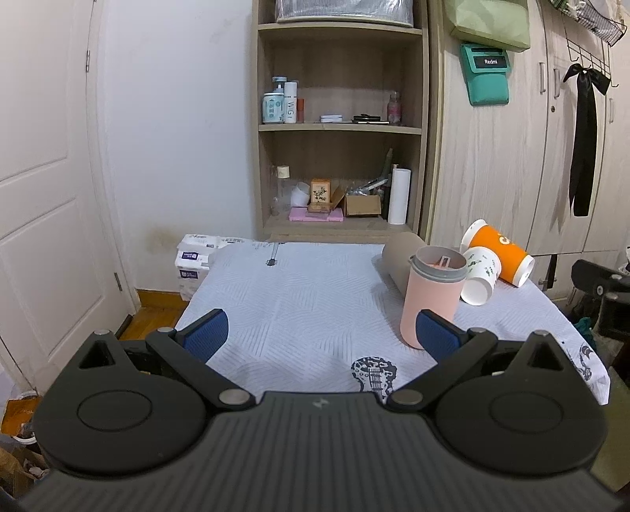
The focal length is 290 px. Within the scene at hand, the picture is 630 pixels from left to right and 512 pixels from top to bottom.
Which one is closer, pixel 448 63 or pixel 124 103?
pixel 448 63

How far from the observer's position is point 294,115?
2.615ft

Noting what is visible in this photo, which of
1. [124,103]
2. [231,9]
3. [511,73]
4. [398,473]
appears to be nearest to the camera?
[398,473]

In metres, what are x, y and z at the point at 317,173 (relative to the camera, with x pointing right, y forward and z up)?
(-0.003, 1.082, 0.262)

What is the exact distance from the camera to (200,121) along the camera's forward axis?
1.066 metres

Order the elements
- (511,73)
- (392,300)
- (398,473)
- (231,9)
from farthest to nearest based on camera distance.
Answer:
(231,9) → (511,73) → (392,300) → (398,473)

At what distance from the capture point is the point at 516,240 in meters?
0.811

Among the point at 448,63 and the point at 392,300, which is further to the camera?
the point at 448,63

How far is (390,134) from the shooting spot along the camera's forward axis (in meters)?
1.005

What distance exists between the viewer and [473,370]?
0.070 meters

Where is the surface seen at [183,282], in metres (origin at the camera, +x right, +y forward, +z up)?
(-0.509, 1.021, -0.151)

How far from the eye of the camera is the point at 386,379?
0.923 feet

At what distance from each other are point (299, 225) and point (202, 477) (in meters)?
0.898

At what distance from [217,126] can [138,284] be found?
97.3cm

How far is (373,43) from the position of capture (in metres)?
0.806

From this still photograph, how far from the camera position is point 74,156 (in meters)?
0.891

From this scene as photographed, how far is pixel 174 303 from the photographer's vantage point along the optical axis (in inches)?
56.38

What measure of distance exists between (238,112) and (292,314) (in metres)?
0.951

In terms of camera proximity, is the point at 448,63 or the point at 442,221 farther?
the point at 442,221

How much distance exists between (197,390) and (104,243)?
150.6cm

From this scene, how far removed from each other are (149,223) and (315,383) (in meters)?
1.290

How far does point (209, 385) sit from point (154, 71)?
1.364m

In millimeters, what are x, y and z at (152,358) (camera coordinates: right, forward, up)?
(-54, 79, -38)
